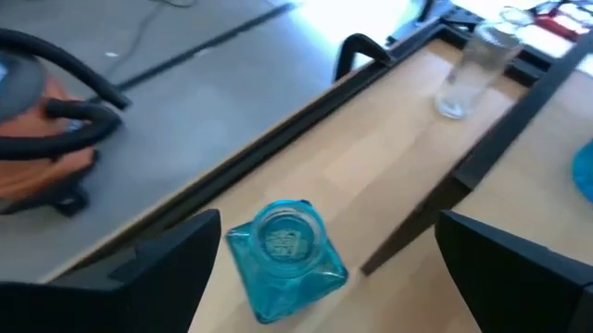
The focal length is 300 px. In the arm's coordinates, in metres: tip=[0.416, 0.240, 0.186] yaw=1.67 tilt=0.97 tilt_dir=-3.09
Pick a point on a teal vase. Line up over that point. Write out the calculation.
Teal vase: at (285, 257)
Spot straight below the gripper: (305, 289)
Gap right in the image ≈ -0.013 m
Gap up in the image ≈ 0.012 m
Image right, in the arm's axes = (cos(yaw), sin(yaw)) = (cos(1.67), sin(1.67)) = (-0.099, 0.995)
Image up, in the arm's axes = (-sin(yaw), cos(yaw)) = (-0.995, -0.099)
Move = gap right × image right + gap up × image up = -0.013 × (-0.099, 0.995) + 0.012 × (-0.995, -0.099) = (-0.011, -0.014) m
New position = tip + move = (0.416, 0.240) + (-0.011, -0.014) = (0.405, 0.226) m
Length of the move = √((-0.011)² + (-0.014)²) = 0.018 m
Lined up before the move (within 0.02 m)? 0.018 < 0.02, so yes
